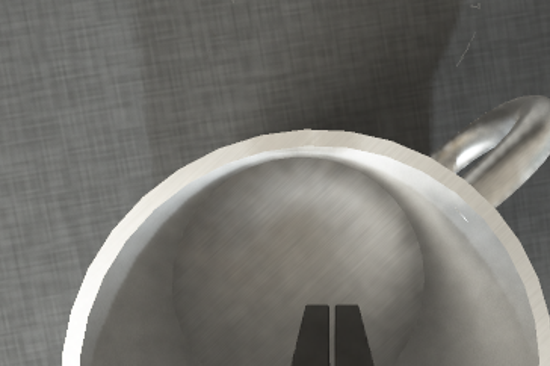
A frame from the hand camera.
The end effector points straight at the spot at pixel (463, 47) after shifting 1.8 inches right and 1.8 inches up.
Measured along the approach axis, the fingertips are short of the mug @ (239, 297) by 2.4 inches.
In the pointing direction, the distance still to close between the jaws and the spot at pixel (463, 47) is 4.0 inches.
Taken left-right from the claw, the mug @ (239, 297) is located 1.2 inches left.
